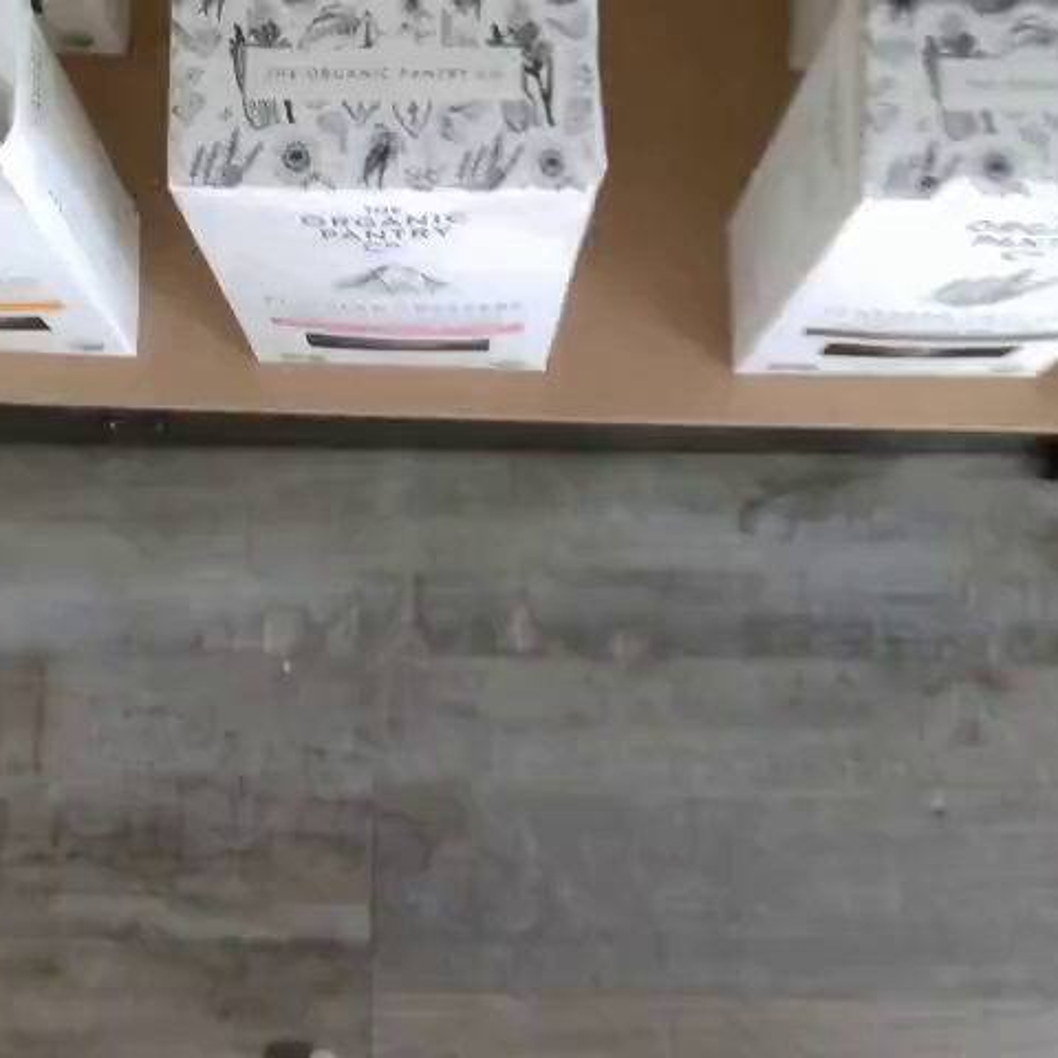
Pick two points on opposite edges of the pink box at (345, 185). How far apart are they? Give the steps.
True span ≈ 11.9 cm
Edge pixels: (170, 185), (598, 185)
Apparent span = 598 - 170 = 428 px
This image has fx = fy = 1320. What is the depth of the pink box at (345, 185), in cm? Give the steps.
Distance from the camera = focal length · true span / apparent span = 1320 · 11.9 / 428 = 36.7 cm
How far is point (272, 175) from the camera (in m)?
0.37
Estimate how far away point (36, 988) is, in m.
0.58
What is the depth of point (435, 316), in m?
0.48
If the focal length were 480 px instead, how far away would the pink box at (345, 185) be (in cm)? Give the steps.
Distance from the camera = focal length · true span / apparent span = 480 · 11.9 / 428 = 13.3 cm
